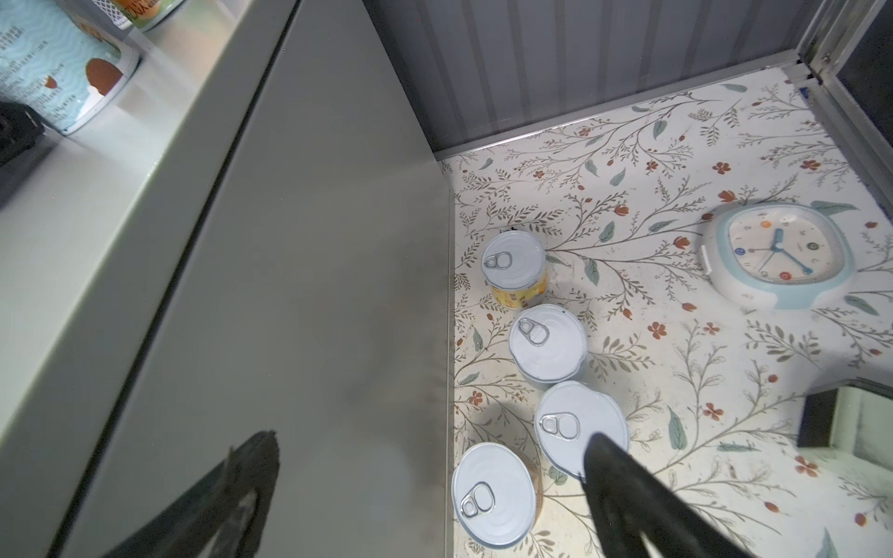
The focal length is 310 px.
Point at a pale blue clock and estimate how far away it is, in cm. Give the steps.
Position in the image: (777, 255)
Edge pixels: (768, 202), (783, 309)
Apparent size = sqrt((783 - 768)**2 + (309 - 202)**2) = 108 px
True size ~ 10.1 cm
Depth = focal length * true size / apparent size = 310 * 10.1 / 108 = 29.0 cm
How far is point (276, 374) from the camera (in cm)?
15.2
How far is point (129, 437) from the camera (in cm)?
9.7
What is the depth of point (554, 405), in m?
0.29
